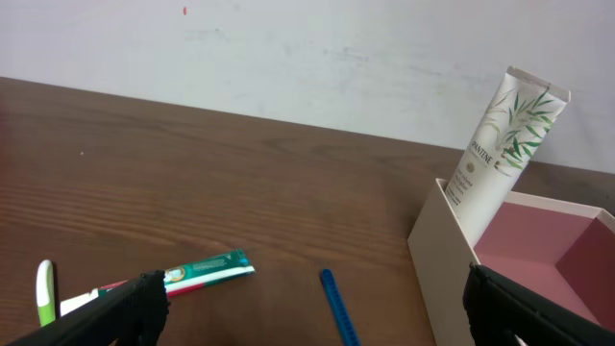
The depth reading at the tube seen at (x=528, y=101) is 0.23 metres.
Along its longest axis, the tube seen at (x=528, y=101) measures 0.13 metres.
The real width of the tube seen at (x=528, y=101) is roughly 0.05 metres.
